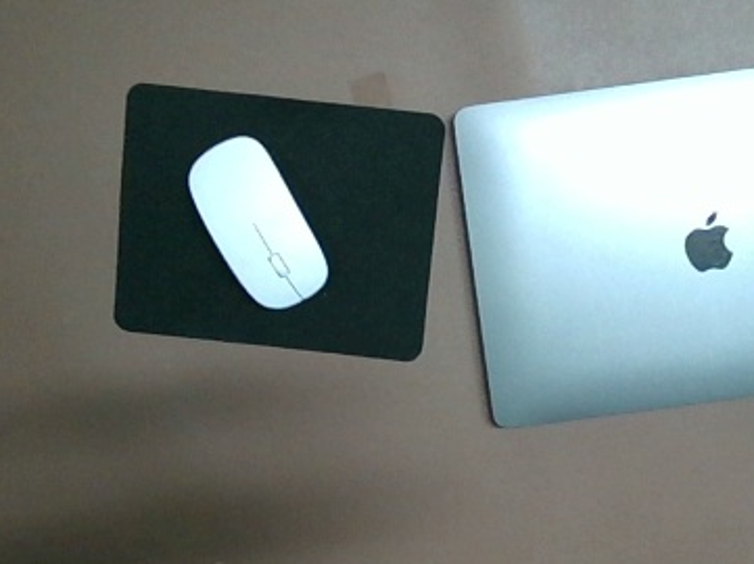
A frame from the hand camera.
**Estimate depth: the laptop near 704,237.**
52.4 cm

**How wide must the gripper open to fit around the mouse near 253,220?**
5.5 cm

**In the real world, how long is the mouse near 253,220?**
11.1 cm

